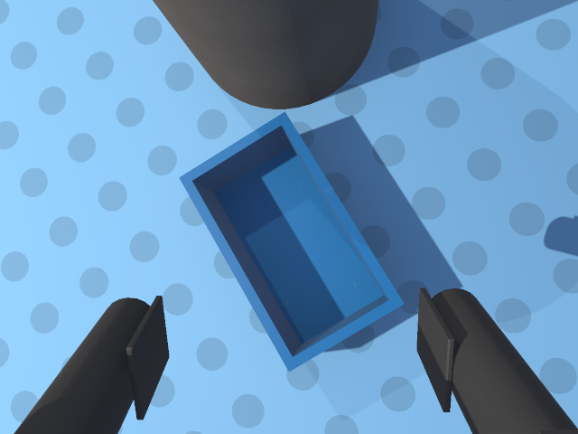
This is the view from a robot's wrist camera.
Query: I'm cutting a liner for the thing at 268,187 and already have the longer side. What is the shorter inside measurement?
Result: 0.061 m.
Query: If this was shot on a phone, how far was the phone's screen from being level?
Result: 9°.
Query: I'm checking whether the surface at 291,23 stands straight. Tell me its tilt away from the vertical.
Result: 0°.
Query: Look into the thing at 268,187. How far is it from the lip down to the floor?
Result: 0.047 m.
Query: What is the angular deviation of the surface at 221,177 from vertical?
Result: 0°.
